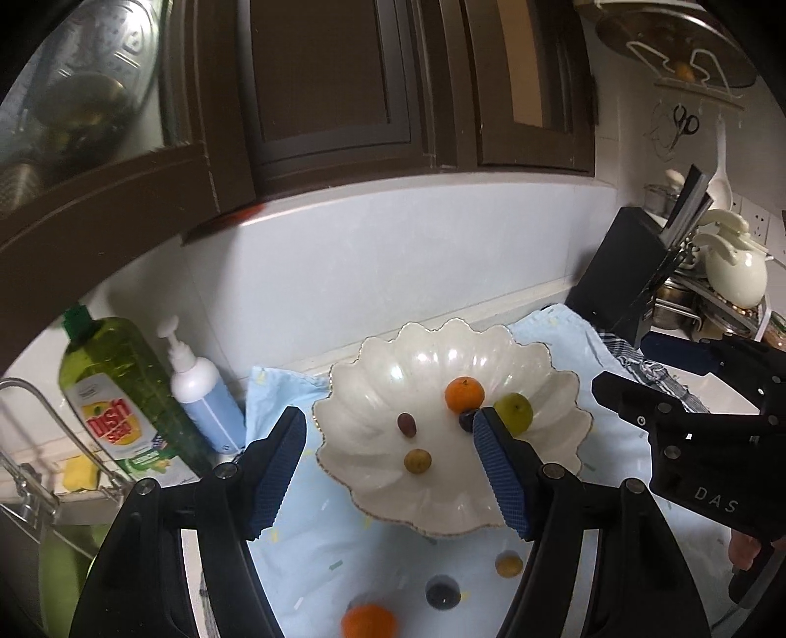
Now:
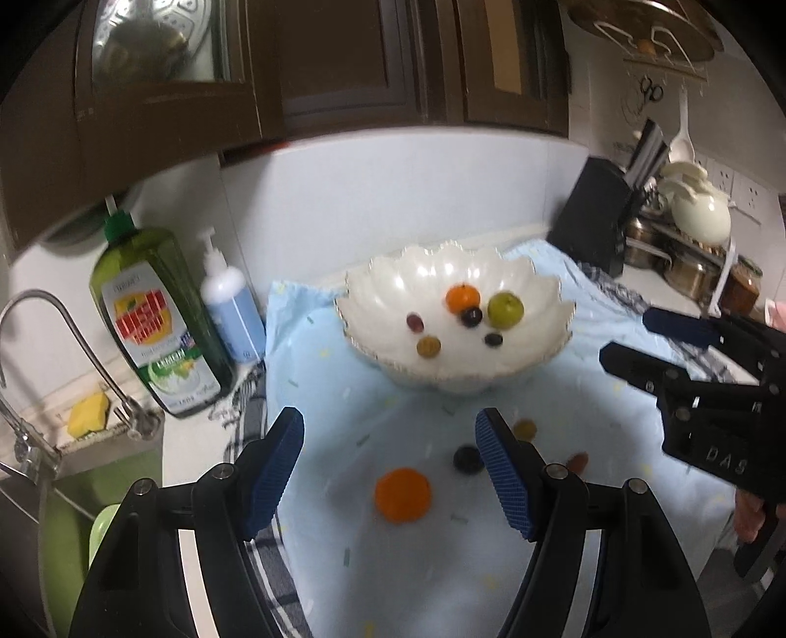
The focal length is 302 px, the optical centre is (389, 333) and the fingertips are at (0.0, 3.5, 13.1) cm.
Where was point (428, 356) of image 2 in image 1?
[416, 473]
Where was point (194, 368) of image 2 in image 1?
[171, 466]
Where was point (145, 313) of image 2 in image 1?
[113, 419]
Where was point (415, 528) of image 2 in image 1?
out of view
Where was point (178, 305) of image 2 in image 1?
[145, 411]
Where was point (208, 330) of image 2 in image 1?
[181, 428]
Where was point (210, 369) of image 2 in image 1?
[187, 466]
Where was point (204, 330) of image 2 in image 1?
[176, 430]
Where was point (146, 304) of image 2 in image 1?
[112, 411]
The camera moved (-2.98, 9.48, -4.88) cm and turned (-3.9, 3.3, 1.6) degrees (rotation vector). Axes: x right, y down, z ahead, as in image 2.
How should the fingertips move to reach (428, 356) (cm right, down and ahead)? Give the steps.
In image 1: (416, 473)
Lens distortion: too large to triangulate
Depth by eye ~ 34.3 cm
Right of the camera = (x - centre x) * depth / focal length = (428 - 389) * 34.3 / 302 = 4.4 cm
Down from the camera = (y - centre y) * depth / focal length = (356 - 333) * 34.3 / 302 = 2.6 cm
From the fingertips = (right, down, depth) - fingertips = (4.4, 2.6, 34.3) - (0.0, 3.5, 13.1) = (4.4, -0.9, 21.2) cm
If I closed now, would that point be between the fingertips? no
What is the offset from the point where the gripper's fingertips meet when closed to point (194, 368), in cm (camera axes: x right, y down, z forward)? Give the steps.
In image 1: (171, 466)
Lens distortion: too large to triangulate
Depth by eye ~ 28.4 cm
Right of the camera ~ -21.6 cm
Down from the camera ~ 3.9 cm
From the fingertips = (right, down, depth) - fingertips = (-21.6, 3.9, 28.4) - (0.0, 3.5, 13.1) = (-21.6, 0.4, 15.3) cm
If I closed now, would that point be between the fingertips? no
